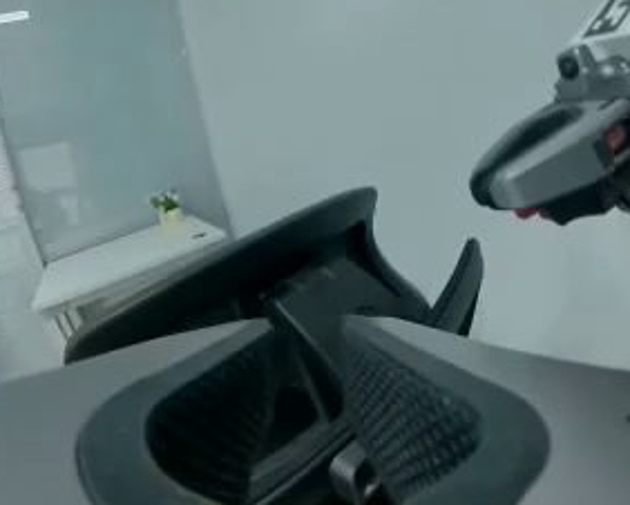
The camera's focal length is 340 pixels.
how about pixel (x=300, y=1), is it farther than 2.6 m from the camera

No

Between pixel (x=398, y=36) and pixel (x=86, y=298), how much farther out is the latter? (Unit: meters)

0.26 m

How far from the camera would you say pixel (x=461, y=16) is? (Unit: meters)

0.79 m

